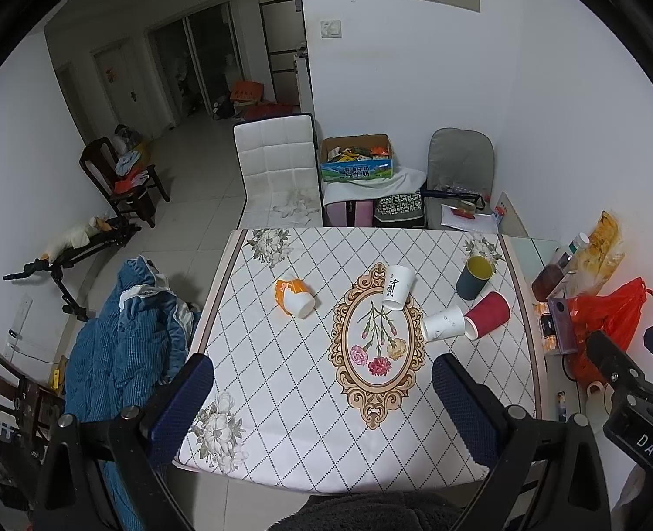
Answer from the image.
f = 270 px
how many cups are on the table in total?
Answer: five cups
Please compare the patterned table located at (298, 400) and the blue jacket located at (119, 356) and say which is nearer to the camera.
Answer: patterned table
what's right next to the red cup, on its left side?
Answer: a white printed cup
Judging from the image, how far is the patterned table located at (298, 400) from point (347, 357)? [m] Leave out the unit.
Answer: 0.139
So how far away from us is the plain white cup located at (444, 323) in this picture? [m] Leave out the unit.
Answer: 0.516
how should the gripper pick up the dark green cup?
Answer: Close the jaws gently around its sides so the thin wall doesn't get crushed.
